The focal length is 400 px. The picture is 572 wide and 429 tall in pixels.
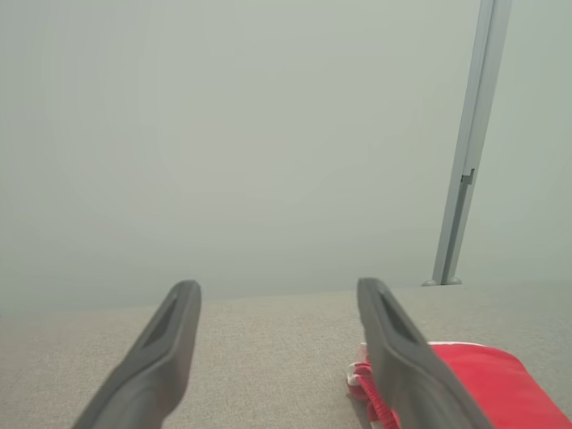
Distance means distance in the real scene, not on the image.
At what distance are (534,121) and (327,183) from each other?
0.48 meters

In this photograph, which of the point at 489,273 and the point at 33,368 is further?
the point at 489,273

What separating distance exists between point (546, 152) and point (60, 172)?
3.296 feet

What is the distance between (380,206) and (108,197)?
0.54 meters

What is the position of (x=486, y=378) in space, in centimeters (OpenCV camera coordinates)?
(15.8, 12.9, 30.0)

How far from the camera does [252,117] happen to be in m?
0.75

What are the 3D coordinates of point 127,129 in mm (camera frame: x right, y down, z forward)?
(-275, -145, 708)

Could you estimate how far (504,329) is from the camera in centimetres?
44.9

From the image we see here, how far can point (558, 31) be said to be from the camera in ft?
2.75

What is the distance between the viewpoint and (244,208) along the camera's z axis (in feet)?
2.60

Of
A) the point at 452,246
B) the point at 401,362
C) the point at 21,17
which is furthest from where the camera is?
the point at 452,246

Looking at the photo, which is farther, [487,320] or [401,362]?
[487,320]

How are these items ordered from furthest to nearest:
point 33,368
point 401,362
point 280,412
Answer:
point 33,368, point 280,412, point 401,362

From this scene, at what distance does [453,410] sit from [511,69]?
3.113 feet

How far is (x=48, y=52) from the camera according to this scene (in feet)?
2.15

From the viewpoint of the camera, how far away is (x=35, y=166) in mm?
690

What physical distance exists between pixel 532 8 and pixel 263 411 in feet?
2.99

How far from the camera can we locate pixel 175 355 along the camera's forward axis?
0.08 meters

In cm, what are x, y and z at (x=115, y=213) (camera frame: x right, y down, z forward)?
(-31.5, -0.2, 73.9)

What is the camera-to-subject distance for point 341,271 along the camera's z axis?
2.880ft

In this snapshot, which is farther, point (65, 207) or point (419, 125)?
point (419, 125)

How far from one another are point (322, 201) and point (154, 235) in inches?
13.30

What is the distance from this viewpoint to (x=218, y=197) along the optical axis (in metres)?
0.78
